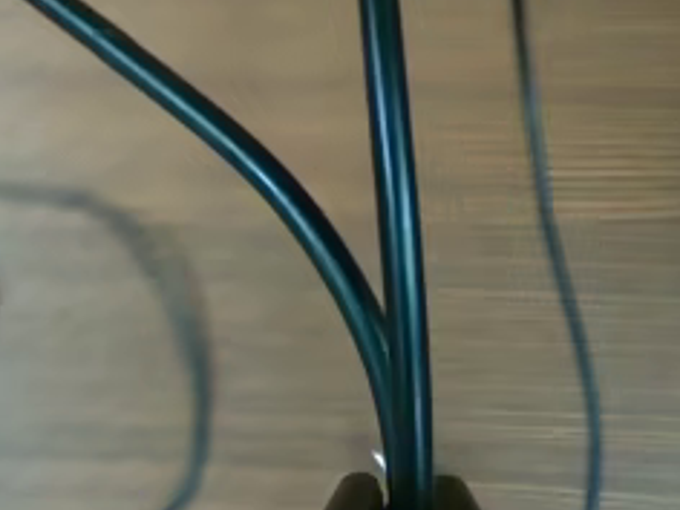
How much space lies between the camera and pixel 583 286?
34.7 cm

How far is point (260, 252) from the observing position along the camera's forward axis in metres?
0.344

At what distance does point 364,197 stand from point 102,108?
3.99 inches

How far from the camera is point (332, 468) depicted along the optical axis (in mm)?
341

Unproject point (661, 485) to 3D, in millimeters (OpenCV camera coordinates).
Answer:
(119, 84, 343)

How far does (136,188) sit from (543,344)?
159 millimetres

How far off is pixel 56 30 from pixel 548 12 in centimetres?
18.6

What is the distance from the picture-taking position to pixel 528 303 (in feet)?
1.135

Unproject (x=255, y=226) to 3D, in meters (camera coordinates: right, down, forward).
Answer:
(-0.030, -0.011, 0.345)

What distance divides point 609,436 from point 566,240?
7.3 cm

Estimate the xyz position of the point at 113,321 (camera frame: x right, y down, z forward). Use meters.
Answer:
(-0.079, 0.023, 0.341)

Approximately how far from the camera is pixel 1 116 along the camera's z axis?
345mm

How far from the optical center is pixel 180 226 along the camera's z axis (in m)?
0.344

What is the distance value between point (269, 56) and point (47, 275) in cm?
11.2

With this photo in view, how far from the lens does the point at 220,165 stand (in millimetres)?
346

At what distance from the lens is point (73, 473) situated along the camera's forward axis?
1.109 feet

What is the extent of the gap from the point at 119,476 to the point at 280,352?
0.070 m

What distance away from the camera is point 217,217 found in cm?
34.5
